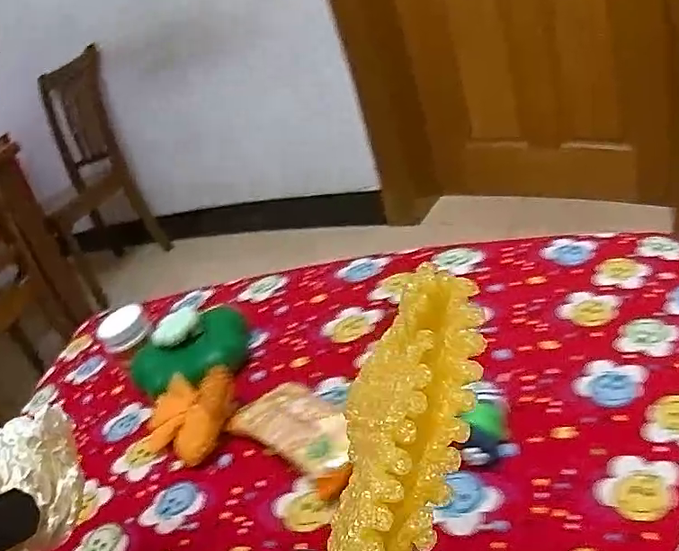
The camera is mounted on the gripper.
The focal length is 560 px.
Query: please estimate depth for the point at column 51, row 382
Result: 460 millimeters
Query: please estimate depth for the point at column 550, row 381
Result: 289 millimeters
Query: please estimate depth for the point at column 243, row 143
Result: 1886 millimeters
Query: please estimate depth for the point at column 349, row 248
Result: 1765 millimeters
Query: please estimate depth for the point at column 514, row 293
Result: 370 millimeters
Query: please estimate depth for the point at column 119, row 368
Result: 438 millimeters
